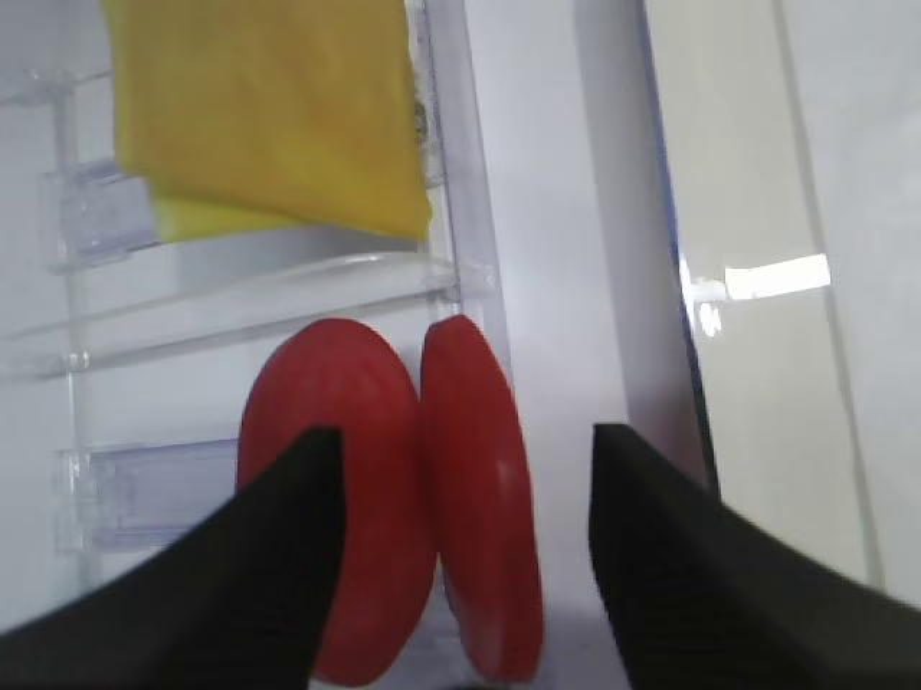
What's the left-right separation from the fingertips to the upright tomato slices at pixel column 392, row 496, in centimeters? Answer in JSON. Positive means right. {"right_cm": -1.9}
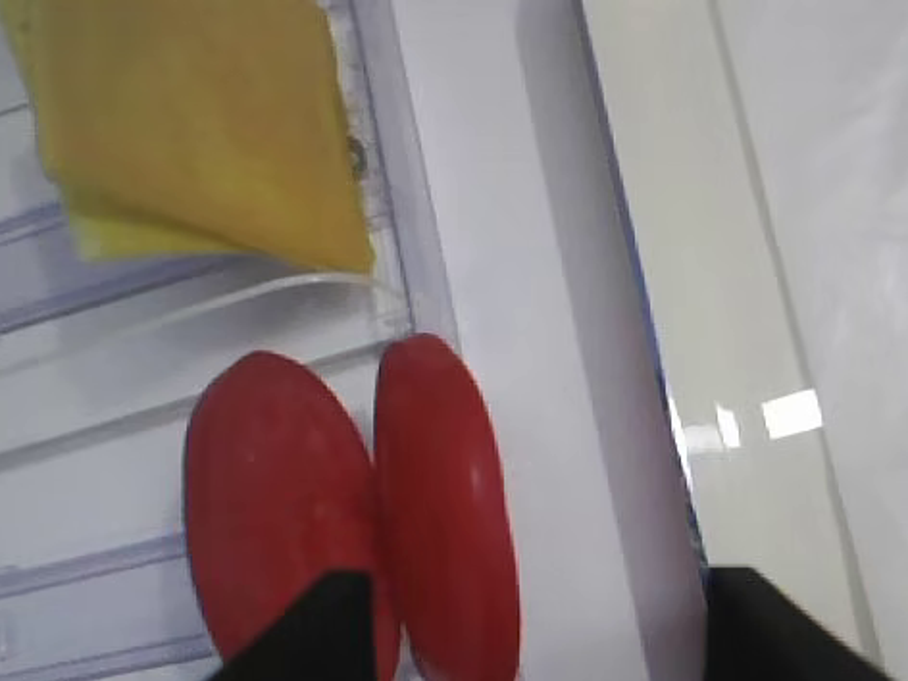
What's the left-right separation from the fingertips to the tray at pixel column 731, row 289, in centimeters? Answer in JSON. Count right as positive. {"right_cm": 5.0}
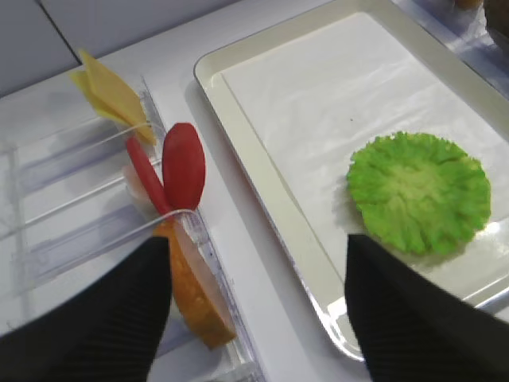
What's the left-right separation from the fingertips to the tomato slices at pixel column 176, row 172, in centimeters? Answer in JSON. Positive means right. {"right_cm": -7.0}
